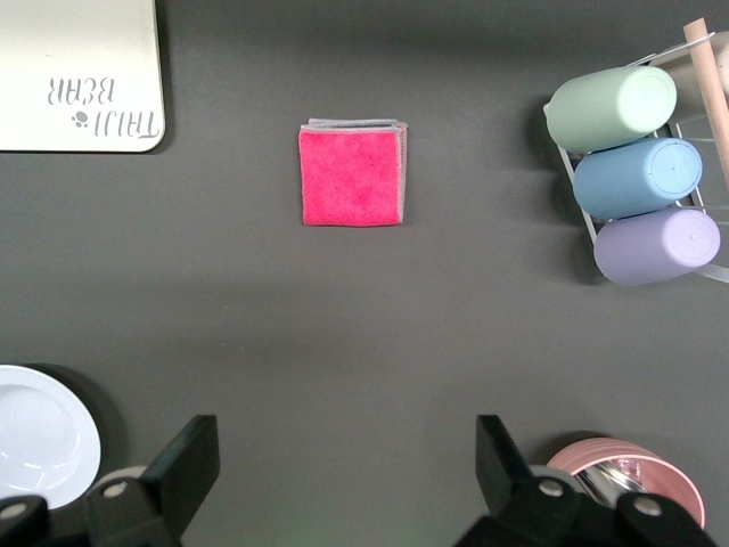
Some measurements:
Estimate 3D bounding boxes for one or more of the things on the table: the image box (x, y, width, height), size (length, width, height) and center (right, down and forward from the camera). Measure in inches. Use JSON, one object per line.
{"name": "pink cloth", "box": [298, 120, 109, 107], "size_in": [4.8, 4.8, 0.8], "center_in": [-0.5, -4.6, 20.6]}

